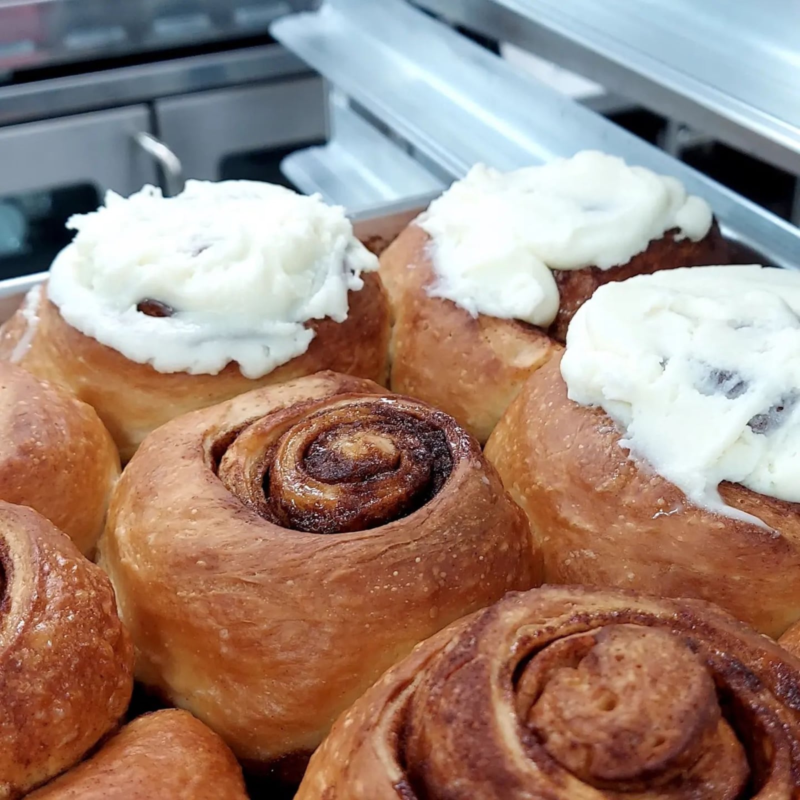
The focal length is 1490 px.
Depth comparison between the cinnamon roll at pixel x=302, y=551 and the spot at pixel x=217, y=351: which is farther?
The spot at pixel x=217, y=351 is deeper.
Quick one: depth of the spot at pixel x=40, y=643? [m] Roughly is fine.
0.32 metres, roughly.
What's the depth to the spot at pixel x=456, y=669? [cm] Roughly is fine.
Roughly 30 centimetres.
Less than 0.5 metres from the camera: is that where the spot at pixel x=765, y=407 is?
yes
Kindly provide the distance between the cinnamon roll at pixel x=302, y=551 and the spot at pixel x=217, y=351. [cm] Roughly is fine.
Around 9 centimetres, point to point.
